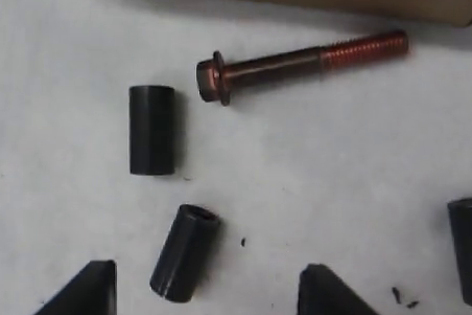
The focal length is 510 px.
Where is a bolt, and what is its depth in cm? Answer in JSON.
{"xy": [219, 79], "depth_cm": 18.5}
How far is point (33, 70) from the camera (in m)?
0.223
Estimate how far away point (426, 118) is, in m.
0.182
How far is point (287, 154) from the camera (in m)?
0.195
